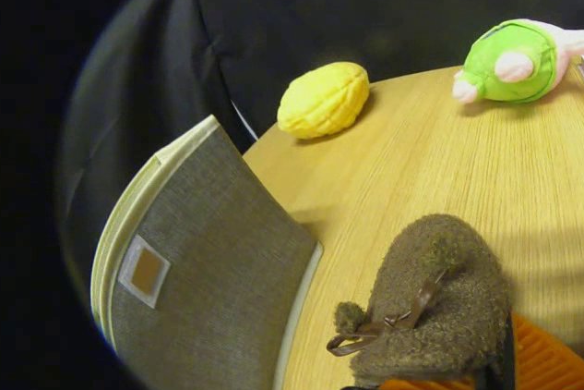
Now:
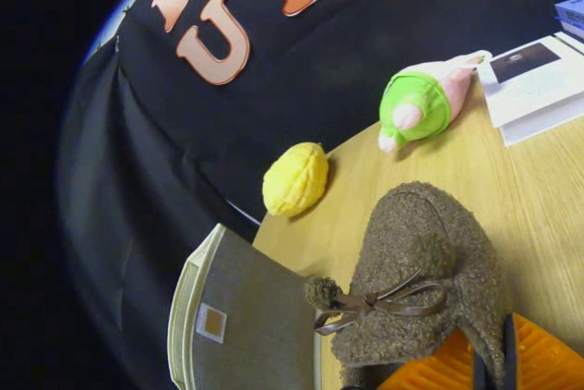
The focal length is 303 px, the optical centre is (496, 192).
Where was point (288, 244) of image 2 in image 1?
[286, 170]
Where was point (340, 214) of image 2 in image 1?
[369, 156]
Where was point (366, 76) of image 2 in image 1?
[446, 18]
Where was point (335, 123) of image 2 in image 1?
[388, 55]
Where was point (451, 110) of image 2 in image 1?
[552, 82]
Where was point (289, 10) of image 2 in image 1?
out of view
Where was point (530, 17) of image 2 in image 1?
out of view
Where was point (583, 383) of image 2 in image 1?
on the gripper
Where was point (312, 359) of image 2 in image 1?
[276, 343]
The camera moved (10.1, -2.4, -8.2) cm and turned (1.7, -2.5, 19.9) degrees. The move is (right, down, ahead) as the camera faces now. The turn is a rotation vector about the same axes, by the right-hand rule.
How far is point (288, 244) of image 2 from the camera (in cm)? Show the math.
Same point in image 1: (286, 170)
Lens distortion: too large to triangulate
Depth by eye ≈ 47.5 cm
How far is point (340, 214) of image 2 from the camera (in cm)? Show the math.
Same point in image 1: (369, 156)
Lens distortion: too large to triangulate
Depth by eye ≈ 44.4 cm
